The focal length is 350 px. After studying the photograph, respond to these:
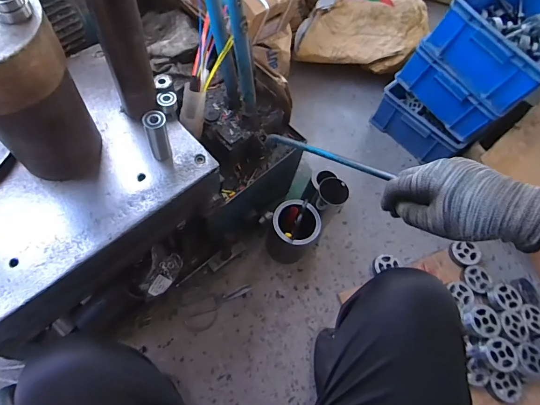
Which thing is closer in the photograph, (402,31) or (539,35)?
(539,35)

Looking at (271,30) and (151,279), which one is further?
(271,30)

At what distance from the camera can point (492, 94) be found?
0.96 m

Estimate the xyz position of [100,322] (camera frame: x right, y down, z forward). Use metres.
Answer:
(-0.412, 0.291, 0.833)

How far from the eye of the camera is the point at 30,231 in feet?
1.71

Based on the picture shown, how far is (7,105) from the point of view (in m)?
0.38

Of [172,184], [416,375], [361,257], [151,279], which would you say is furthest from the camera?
[361,257]

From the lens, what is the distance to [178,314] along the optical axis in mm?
914

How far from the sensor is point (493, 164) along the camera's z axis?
3.240 feet

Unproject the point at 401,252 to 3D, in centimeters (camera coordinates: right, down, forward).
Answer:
(38.6, 14.9, 108.0)

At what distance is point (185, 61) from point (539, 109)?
1047 mm

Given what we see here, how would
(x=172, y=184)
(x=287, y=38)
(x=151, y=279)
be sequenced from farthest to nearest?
(x=287, y=38) > (x=151, y=279) > (x=172, y=184)

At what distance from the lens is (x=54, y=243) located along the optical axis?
520 millimetres

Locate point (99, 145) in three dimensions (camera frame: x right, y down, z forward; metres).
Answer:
(-0.294, -0.097, 0.590)

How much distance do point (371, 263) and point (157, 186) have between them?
27.35 inches

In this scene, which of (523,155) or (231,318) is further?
(523,155)

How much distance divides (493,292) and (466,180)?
0.83m

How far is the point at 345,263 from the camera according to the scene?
41.40 inches

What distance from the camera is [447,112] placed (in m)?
1.09

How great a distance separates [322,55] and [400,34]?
0.899 feet

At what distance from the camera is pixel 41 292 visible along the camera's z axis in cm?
49.1

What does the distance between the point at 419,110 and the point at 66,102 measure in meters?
1.06

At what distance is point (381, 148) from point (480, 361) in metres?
0.69
